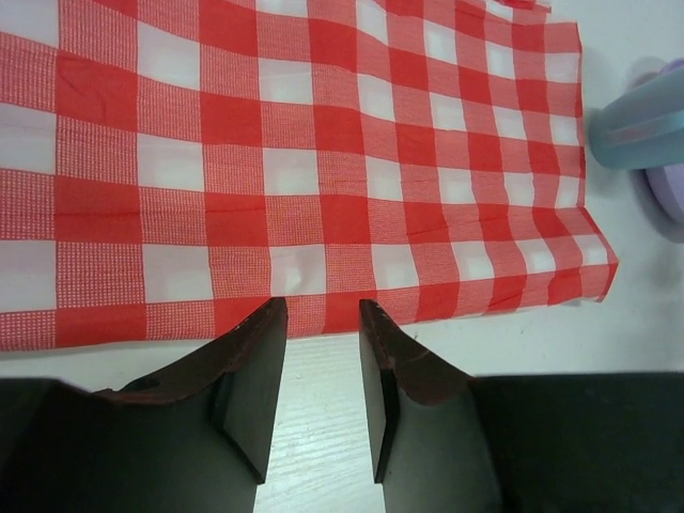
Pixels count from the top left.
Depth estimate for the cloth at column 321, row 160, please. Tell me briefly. Approximately 0.243 m.
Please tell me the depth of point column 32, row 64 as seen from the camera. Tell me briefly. The depth is 0.168 m.
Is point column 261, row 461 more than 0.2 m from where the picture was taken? No.
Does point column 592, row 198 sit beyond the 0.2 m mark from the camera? Yes.
